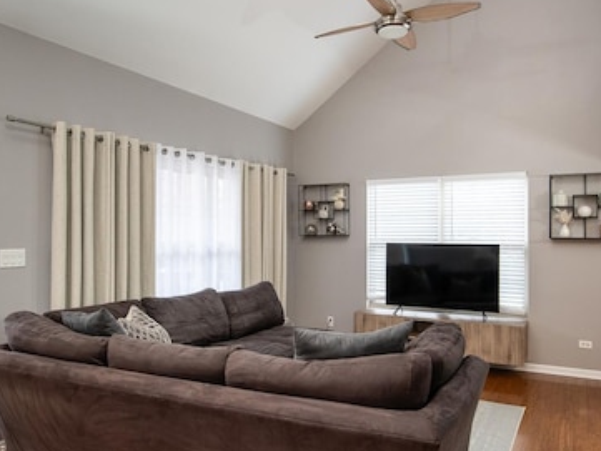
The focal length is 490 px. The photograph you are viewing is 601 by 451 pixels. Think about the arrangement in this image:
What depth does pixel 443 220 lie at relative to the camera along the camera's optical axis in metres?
5.85

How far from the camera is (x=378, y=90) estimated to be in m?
6.30

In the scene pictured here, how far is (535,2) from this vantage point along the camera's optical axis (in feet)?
17.4

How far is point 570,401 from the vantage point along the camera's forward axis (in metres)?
4.33

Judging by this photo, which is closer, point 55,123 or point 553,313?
point 55,123

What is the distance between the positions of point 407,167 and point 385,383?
4.41 metres

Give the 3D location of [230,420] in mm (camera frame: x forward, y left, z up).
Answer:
(2201, 302, -862)

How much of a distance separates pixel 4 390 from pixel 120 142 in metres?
2.28

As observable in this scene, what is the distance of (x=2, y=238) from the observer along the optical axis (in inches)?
148

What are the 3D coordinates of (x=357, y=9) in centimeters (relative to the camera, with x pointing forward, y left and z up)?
(529, -62, 233)

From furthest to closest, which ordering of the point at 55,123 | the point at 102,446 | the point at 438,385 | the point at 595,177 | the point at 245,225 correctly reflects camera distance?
the point at 245,225 → the point at 595,177 → the point at 55,123 → the point at 102,446 → the point at 438,385

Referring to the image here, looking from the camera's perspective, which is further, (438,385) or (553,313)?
(553,313)

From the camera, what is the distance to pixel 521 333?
5081 mm

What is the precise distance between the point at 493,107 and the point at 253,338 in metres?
3.70

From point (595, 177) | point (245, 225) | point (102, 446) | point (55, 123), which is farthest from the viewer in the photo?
point (245, 225)

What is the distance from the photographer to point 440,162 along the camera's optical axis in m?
5.85

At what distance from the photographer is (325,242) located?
6717 mm

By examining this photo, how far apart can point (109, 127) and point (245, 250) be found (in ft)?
6.98

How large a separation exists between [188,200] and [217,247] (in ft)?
2.18

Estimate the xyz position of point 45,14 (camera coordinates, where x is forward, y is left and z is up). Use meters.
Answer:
(3.86, 1.89, 1.58)

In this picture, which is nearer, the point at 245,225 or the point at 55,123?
the point at 55,123

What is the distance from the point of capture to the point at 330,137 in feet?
22.0

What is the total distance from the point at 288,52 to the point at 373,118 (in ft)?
4.79
